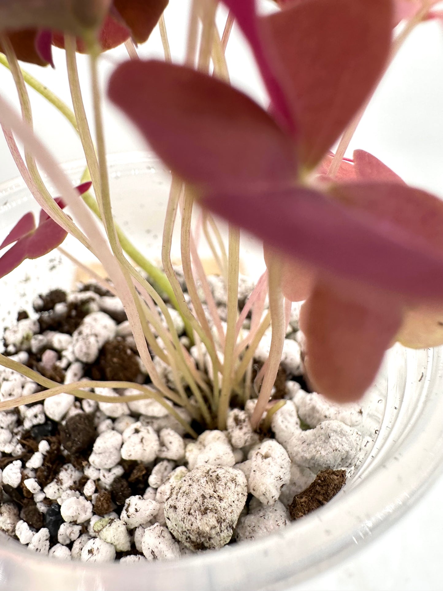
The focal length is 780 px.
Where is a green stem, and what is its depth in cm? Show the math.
Position in the image: (230, 326)
Edges: (223, 429), (235, 228)
Apparent size = sqrt((235 - 223)**2 + (429 - 228)**2) = 201 px
Real size ~ 3.2 cm
Distance = focal length * real size / apparent size = 780 * 3.2 / 201 = 12.4 cm
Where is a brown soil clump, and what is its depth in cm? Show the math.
Position in the image: (318, 493)
Edges: (290, 515), (345, 470)
Apparent size = sqrt((345 - 290)**2 + (515 - 470)**2) = 71 px
Real size ~ 1.2 cm
Distance = focal length * real size / apparent size = 780 * 1.2 / 71 = 13.2 cm
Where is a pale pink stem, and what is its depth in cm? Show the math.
Position in the image: (204, 284)
Edges: (181, 195), (223, 346)
Apparent size = sqrt((223 - 181)**2 + (346 - 195)**2) = 157 px
Real size ~ 2.9 cm
Distance = focal length * real size / apparent size = 780 * 2.9 / 157 = 14.4 cm
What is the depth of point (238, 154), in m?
0.072
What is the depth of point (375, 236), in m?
0.067
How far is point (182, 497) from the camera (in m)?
0.125
